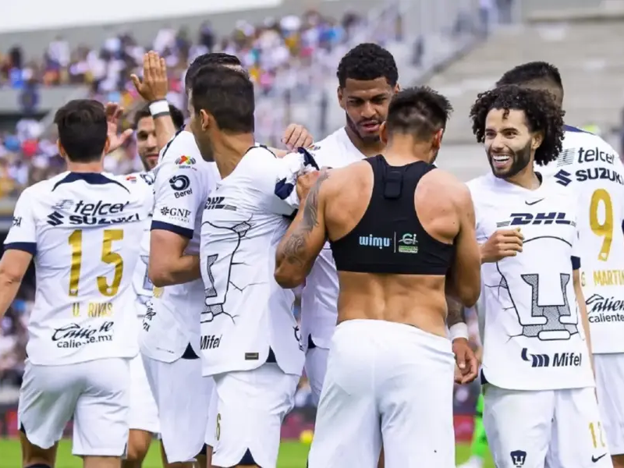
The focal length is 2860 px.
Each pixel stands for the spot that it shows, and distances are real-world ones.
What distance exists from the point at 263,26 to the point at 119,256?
206 feet

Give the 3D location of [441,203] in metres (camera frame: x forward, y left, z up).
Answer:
(12.41, -0.56, 0.13)

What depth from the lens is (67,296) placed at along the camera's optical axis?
1633 centimetres

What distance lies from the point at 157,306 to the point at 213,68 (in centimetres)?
302

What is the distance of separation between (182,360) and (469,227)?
3.77m

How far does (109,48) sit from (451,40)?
11043 mm

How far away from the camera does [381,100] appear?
48.0 feet

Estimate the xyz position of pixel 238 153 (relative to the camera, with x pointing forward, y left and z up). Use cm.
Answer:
(1407, 36, 40)

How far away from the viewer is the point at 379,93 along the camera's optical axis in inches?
573

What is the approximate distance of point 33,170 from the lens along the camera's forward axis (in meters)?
64.2

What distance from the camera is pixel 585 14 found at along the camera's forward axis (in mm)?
75291

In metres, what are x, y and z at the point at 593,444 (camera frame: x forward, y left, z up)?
(13.95, -1.37, -1.03)

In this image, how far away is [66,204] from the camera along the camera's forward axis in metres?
16.2

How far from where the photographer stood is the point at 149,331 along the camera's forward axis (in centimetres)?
1665

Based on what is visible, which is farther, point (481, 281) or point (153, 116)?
point (153, 116)

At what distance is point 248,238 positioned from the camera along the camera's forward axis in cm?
1398

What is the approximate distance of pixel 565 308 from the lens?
14.0 m

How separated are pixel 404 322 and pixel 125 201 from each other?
181 inches

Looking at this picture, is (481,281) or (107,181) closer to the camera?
(481,281)

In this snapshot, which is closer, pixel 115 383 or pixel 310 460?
pixel 310 460

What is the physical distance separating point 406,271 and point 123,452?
4523 mm
